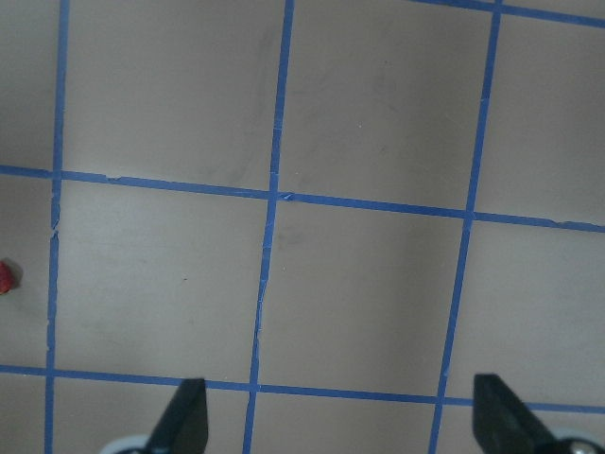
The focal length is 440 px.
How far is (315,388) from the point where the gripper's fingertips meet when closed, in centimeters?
41.2

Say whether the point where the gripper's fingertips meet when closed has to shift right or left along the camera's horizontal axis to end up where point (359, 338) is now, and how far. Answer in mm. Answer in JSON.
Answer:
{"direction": "right", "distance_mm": 57}

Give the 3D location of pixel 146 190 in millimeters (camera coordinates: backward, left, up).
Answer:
(-502, 179, 44)

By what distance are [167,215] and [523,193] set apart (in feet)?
1.387

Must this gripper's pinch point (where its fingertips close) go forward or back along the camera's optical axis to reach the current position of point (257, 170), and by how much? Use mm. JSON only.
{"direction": "forward", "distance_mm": 346}

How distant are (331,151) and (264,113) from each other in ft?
0.289

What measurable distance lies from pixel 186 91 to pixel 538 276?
476 mm

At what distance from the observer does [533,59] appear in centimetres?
50.6

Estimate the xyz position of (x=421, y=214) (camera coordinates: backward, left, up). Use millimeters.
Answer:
(-525, -140, 17)

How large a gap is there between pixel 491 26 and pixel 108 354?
58.9 centimetres

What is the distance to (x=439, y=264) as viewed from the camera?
534 millimetres

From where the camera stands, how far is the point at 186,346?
531 mm

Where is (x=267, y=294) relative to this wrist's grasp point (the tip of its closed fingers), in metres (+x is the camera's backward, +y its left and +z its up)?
(-0.367, 0.055, -0.022)

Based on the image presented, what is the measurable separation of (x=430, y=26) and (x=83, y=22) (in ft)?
1.254

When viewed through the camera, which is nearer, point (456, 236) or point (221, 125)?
point (221, 125)

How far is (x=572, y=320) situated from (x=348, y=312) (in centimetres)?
28.7

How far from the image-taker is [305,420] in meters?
0.552

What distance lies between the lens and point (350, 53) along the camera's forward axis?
49.4 centimetres

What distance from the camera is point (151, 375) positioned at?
53.3 centimetres

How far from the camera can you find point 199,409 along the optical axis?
136 millimetres

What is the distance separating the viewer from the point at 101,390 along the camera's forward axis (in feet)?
1.745

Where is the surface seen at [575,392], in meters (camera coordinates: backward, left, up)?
(-0.568, -0.353, -0.213)

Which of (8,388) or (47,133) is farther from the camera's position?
(8,388)

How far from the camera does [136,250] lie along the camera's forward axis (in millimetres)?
511
